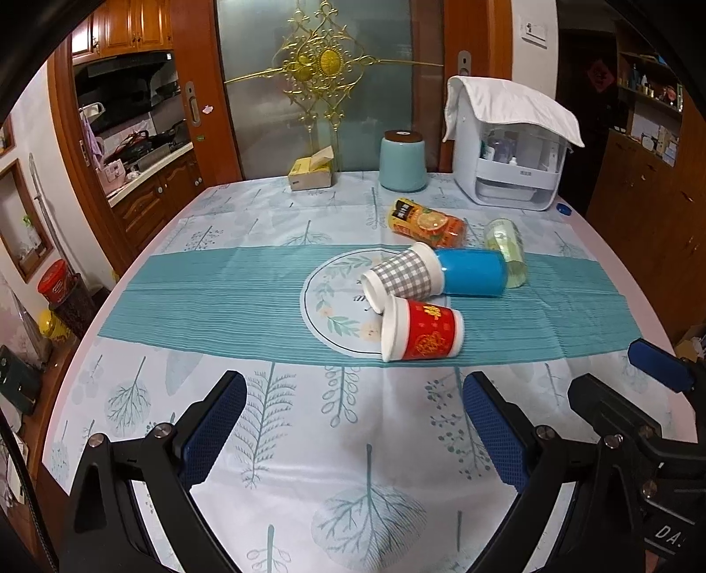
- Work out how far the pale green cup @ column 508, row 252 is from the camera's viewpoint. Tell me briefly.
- Maybe 33.8 centimetres.
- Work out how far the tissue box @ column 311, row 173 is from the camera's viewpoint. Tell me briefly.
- Maybe 59.5 centimetres.
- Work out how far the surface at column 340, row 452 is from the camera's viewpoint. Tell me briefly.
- Maybe 22.7 centimetres.
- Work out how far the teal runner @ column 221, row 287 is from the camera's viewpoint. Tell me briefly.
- Maybe 39.4 centimetres.
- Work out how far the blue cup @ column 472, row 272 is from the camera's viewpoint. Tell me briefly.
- Maybe 31.8 centimetres.
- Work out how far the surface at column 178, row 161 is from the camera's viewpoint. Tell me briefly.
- Maybe 137.3 centimetres.
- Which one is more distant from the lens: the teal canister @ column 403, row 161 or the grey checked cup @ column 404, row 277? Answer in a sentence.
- The teal canister is the farther one.
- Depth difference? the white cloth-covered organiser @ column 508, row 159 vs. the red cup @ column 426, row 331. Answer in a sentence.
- My estimate is 20.2 centimetres.
